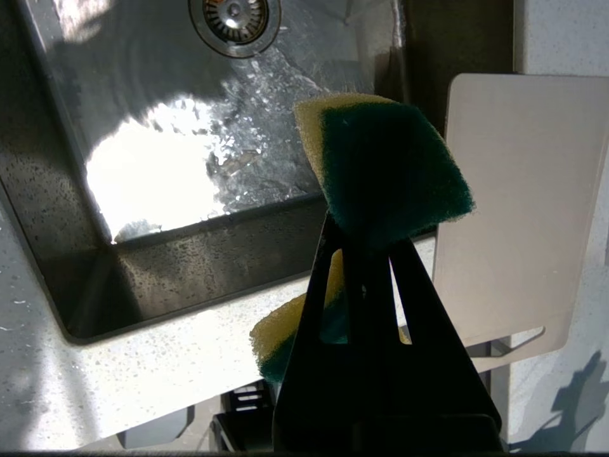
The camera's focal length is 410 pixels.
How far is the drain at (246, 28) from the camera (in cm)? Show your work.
True span ≈ 10.6 cm
Opposite edges: (195, 28), (278, 28)
Span in the image = 278 − 195 = 83 px
Distance = focal length × true span / span in the image = 410 × 10.6 / 83 = 52.4 cm
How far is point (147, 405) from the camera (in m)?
0.396
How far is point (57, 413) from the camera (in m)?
0.366
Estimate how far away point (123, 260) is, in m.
0.515
